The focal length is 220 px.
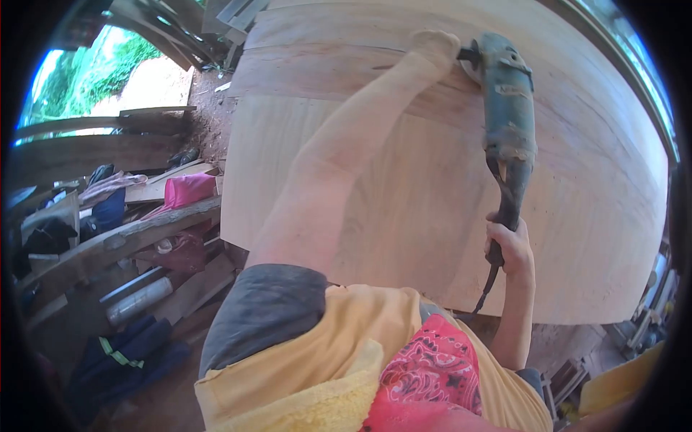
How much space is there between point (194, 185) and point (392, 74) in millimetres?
1120

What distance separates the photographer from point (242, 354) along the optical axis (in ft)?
0.414

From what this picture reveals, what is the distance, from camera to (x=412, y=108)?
409mm

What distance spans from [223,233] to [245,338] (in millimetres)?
518

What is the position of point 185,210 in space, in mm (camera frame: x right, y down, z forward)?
(-809, -30, 892)

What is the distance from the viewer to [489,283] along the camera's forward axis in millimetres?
362

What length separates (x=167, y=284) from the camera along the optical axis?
1.009 m

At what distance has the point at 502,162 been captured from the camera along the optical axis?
0.949ft

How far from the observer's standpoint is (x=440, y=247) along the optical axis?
45.7 cm

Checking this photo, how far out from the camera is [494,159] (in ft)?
1.014

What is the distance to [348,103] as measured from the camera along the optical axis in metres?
0.263

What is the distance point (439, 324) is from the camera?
0.193 m

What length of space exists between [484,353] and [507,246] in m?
0.175

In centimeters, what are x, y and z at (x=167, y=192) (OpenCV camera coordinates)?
(-92.2, -12.3, 85.4)

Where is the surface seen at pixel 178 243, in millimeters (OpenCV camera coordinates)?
(-785, 124, 808)
